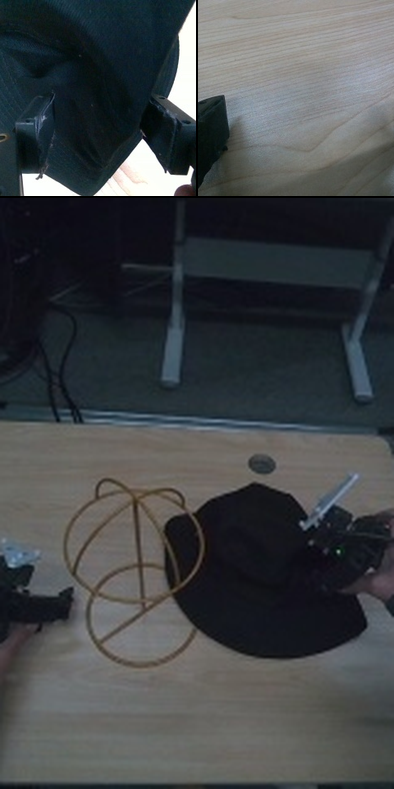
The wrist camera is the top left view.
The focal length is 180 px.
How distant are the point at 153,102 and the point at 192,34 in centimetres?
19.8

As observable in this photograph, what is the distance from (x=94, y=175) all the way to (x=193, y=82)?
0.17 meters

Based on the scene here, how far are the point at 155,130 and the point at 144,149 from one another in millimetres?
140

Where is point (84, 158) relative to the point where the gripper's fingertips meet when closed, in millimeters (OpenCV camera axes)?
(-11, 55, 65)

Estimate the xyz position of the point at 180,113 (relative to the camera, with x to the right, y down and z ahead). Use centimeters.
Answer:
(3.5, 0.7, 8.0)

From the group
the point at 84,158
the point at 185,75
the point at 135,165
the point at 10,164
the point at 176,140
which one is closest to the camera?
the point at 10,164

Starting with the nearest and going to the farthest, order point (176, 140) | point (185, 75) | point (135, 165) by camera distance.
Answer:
point (176, 140)
point (135, 165)
point (185, 75)

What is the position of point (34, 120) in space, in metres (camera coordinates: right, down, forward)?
(-0.026, 0.009, 0.070)

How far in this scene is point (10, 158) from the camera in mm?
55

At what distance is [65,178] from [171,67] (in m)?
0.17

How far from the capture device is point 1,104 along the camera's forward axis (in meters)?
0.17

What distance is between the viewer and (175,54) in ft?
0.72

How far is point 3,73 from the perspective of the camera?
162 mm

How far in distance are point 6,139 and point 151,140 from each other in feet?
0.22

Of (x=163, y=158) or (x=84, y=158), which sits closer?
(x=163, y=158)

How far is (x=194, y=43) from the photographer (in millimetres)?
245

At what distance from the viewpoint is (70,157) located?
0.581 feet

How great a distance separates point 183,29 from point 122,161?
7.35 inches

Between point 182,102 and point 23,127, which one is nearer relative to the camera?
point 23,127

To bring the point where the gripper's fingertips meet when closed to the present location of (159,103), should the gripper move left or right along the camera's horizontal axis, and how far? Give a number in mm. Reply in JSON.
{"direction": "right", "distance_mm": 32}

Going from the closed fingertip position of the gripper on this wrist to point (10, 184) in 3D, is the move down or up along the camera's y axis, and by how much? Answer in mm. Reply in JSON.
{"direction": "down", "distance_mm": 17}

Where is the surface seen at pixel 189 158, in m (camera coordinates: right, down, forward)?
(0.037, 0.025, 0.076)

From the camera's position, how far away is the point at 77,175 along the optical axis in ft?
0.60

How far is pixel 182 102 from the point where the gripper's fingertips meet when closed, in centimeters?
16.3

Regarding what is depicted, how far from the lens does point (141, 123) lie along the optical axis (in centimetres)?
10.7

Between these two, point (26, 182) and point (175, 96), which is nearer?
point (26, 182)

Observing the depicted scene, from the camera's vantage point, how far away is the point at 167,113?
0.08 m
